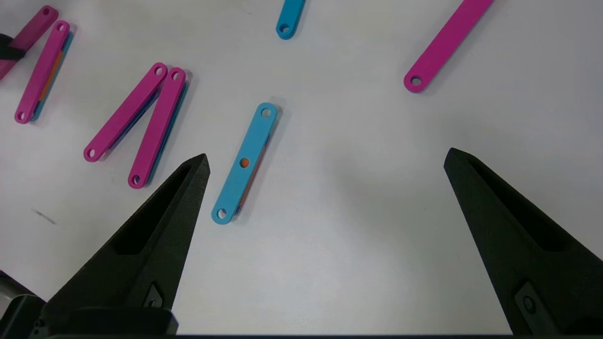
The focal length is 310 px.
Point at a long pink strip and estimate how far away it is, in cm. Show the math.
Location: (172, 87)
Edges: (134, 188), (179, 68)
Size in the image = sqrt((179 - 134)^2 + (188 - 68)^2) = 128 px
Real size ≈ 12.8 cm
Distance = focal length * real size / size in the image = 310 * 12.8 / 128 = 31.0 cm
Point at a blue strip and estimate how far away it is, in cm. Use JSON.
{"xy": [289, 17], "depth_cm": 29.5}
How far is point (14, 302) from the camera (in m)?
0.40
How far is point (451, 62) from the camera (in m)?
0.27
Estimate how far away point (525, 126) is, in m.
0.25
